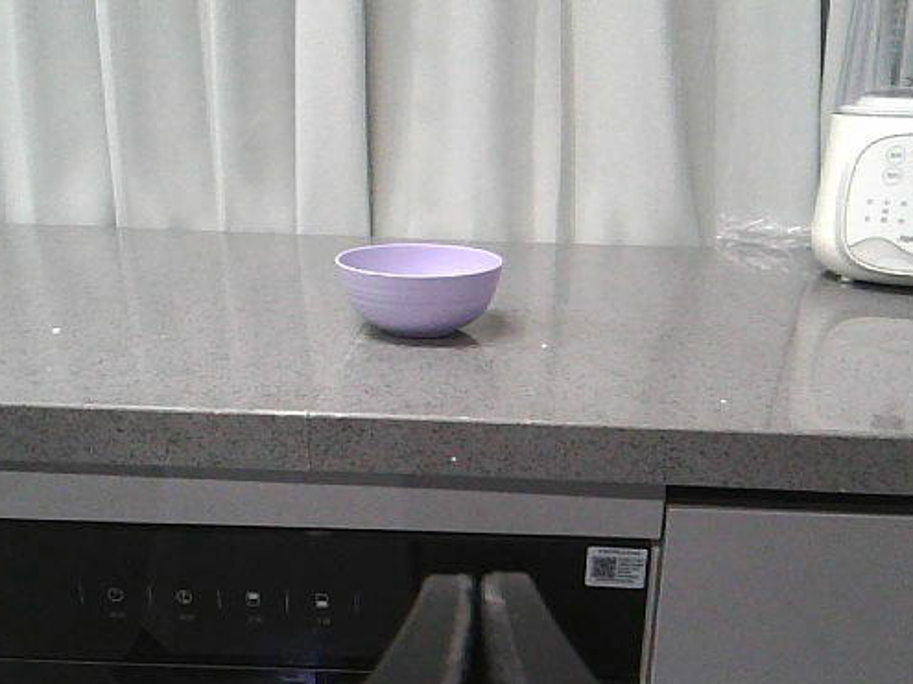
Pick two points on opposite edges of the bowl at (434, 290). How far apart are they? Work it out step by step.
True span ≈ 11.2 cm
Edges: (347, 290), (495, 290)
Span in pixels = 495 - 347 = 148 px
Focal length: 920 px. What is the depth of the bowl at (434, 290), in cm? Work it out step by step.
Depth = focal length × true span / span in pixels = 920 × 11.2 / 148 = 69.6 cm
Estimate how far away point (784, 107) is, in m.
1.104
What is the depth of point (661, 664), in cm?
63.3
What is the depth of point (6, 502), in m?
0.607
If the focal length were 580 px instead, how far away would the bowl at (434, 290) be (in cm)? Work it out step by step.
Depth = focal length × true span / span in pixels = 580 × 11.2 / 148 = 43.9 cm
